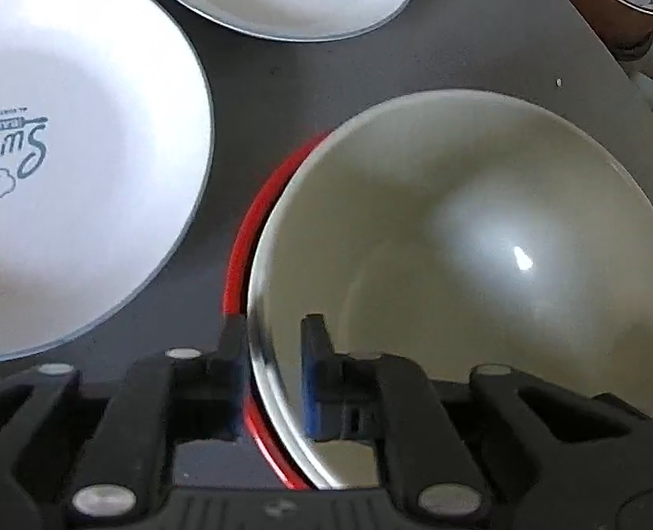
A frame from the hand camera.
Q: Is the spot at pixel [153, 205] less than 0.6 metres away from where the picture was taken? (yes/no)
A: Yes
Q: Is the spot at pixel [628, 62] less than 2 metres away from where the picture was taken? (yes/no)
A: Yes
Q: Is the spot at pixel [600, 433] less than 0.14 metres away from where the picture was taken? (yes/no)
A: Yes
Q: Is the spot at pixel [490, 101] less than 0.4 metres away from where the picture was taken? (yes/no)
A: Yes
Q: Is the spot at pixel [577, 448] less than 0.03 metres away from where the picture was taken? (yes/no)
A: No
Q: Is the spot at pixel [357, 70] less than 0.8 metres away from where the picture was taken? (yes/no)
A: Yes
